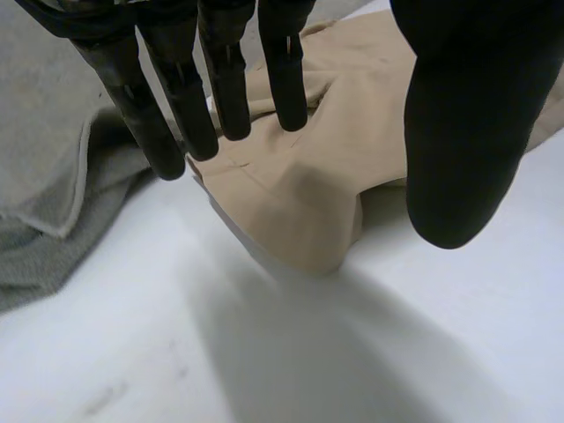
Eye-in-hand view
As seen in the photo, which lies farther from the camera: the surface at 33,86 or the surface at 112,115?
The surface at 33,86.
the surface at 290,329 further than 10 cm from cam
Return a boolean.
True
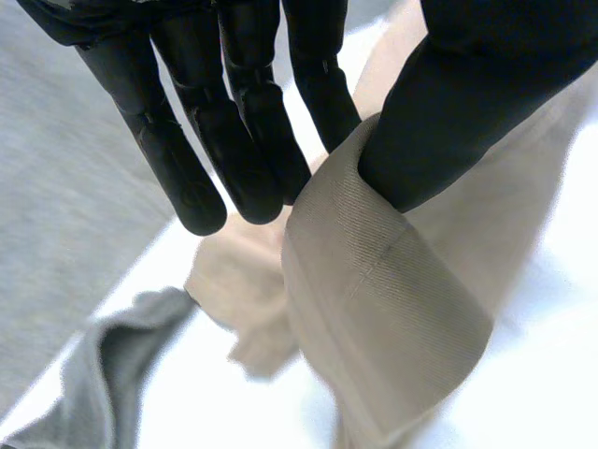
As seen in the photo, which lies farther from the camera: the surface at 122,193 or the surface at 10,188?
The surface at 122,193.
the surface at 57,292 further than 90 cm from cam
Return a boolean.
False
